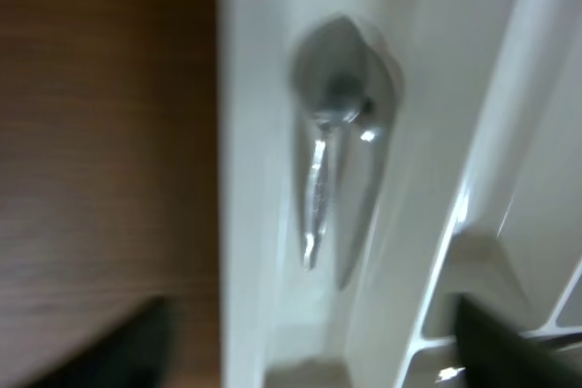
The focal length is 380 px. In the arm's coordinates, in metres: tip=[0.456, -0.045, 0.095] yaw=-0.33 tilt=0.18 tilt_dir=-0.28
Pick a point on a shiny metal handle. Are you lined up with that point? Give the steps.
Shiny metal handle: pixel (317, 187)
Where the gripper would land: (275, 161)
Offset right in the image: about 0.020 m
Offset up in the image: about -0.016 m
Image right, in the arm's axes = (cos(yaw), sin(yaw)) = (cos(-0.33), sin(-0.33)) = (0.946, -0.324)
Image up, in the arm's axes = (-sin(yaw), cos(yaw)) = (0.324, 0.946)
Move = offset right * image right + offset up * image up = 0.020 * (0.946, -0.324) + (-0.016) * (0.324, 0.946) = (0.014, -0.022) m
Target = tip + move = (0.456, -0.045) + (0.014, -0.022) = (0.470, -0.067) m
Length of the move = sqrt(0.014^2 + (-0.022)^2) = 0.026 m
Lined up (within 0.02 m)? 0.026 >= 0.02, so no
